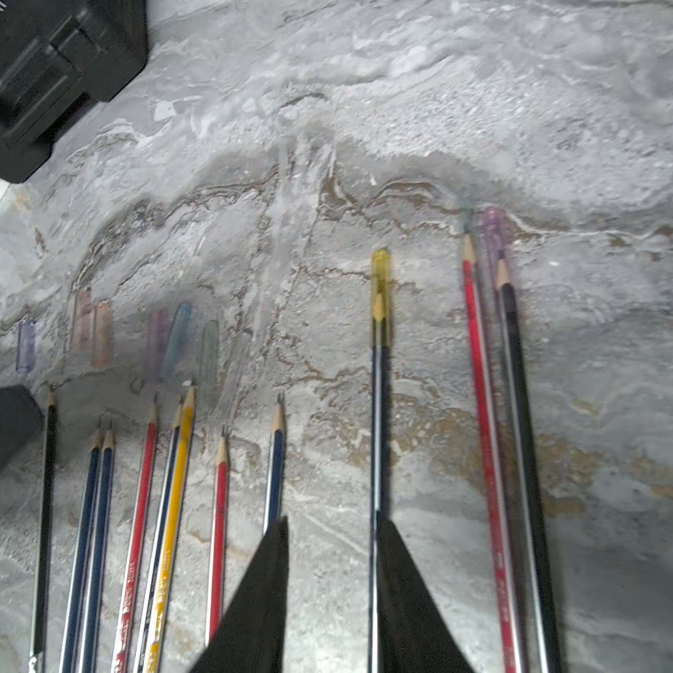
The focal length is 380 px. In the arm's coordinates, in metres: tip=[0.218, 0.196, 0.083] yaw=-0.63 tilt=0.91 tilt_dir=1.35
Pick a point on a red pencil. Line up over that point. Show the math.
Red pencil: at (119, 641)
Where the gripper would land: (419, 518)
Offset right in the picture ≈ -0.170 m
Offset up in the picture ≈ -0.065 m
Picture right, in the arm's axes = (cos(yaw), sin(yaw)) = (cos(-0.63), sin(-0.63)) = (0.808, -0.589)
Picture up, in the arm's axes = (-sin(yaw), cos(yaw)) = (0.589, 0.808)
Move = offset right * picture right + offset up * picture up = -0.170 * (0.808, -0.589) + (-0.065) * (0.589, 0.808) = (-0.176, 0.048) m
New position = tip + move = (0.218, 0.196) + (-0.176, 0.048) = (0.042, 0.244) m
Length of the move = sqrt((-0.176)^2 + 0.048^2) = 0.182 m
Lined up before the move (within 0.02 m)? 0.182 >= 0.02, so no
